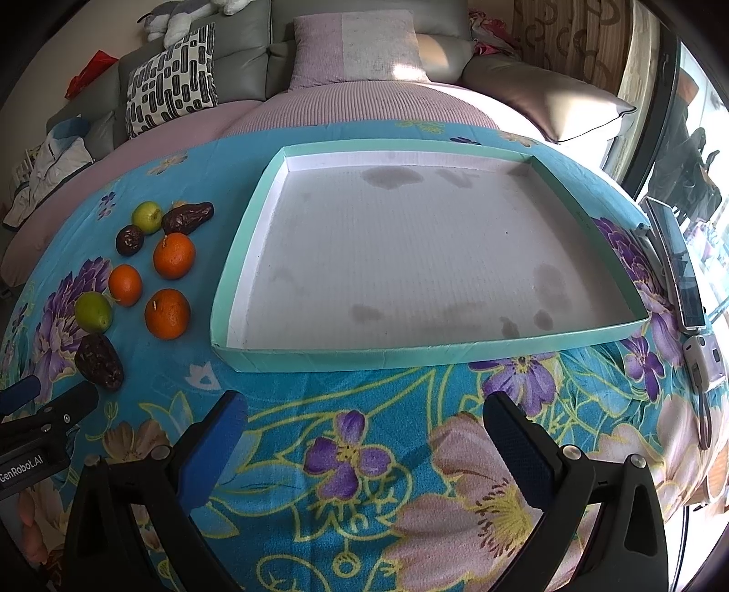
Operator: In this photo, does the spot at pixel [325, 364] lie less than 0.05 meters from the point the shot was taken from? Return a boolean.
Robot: false
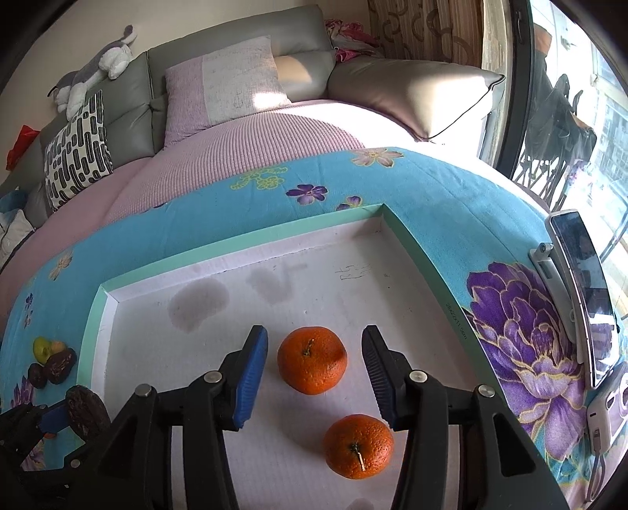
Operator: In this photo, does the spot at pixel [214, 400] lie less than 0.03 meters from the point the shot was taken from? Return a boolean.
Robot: false
